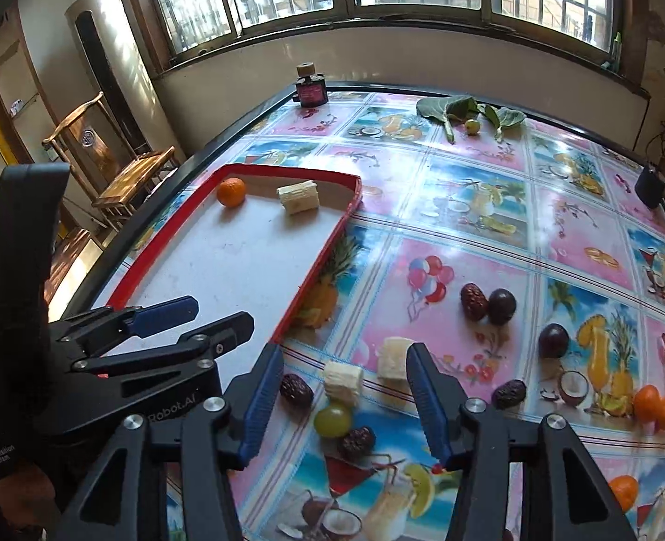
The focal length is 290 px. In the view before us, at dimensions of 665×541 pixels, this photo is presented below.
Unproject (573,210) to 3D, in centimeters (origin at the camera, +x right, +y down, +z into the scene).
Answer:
(28.7, -7.4, 24.7)

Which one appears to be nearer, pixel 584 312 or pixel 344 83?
pixel 584 312

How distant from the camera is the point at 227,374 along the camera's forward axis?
20.6 cm

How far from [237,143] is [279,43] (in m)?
1.01

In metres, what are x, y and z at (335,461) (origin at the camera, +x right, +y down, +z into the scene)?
(0.001, 0.126, 0.159)

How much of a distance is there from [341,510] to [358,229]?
0.784 feet

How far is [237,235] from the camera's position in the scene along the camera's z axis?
29.7 cm

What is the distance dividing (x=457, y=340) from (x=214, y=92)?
1.78 m

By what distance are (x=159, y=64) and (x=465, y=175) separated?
6.710ft

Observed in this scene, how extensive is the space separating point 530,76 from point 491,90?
0.19m

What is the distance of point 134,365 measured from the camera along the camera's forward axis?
9.5 cm

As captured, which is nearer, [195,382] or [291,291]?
[195,382]

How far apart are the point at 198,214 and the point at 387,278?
0.25m

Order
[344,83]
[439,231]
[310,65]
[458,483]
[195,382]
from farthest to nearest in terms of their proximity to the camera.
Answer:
1. [344,83]
2. [310,65]
3. [439,231]
4. [458,483]
5. [195,382]

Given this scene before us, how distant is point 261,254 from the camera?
273 mm

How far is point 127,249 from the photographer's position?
337mm

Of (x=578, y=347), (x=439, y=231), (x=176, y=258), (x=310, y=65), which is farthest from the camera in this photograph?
(x=310, y=65)

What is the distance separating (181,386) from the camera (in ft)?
0.29

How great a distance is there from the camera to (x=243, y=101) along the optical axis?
1.37 meters

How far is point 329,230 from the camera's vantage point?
27.7 centimetres

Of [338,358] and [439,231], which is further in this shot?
[439,231]

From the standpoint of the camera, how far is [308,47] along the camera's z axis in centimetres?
100.8

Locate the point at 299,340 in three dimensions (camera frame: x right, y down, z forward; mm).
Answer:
(-26, 54, 218)
